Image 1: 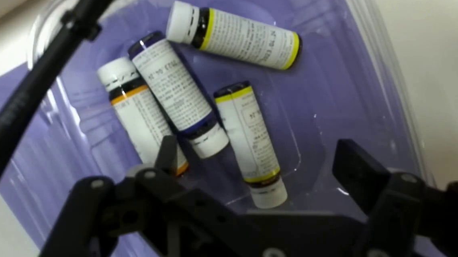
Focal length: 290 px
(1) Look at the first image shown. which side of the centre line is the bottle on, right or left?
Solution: left
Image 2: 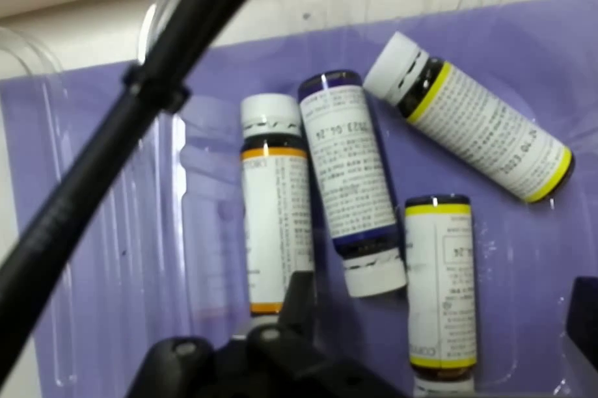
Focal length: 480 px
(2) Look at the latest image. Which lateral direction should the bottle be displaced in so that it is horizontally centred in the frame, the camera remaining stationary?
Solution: left
